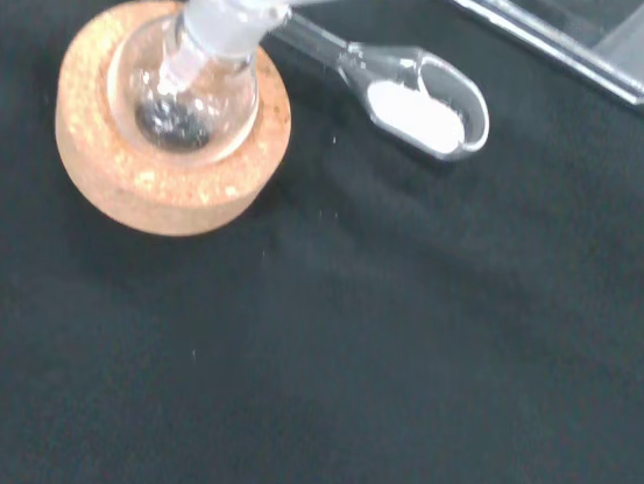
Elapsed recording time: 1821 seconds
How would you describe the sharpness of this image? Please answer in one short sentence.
The image is somewhat soft and slightly blurred.
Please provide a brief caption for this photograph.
Laboratory glassware on a dark surface
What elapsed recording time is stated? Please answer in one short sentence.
The stated elapsed recording time is 1821 seconds.
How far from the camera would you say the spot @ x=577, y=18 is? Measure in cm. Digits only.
38.1
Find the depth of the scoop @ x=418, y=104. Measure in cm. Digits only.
31.0
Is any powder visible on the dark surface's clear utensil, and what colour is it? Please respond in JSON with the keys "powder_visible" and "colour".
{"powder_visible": true, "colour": "white"}
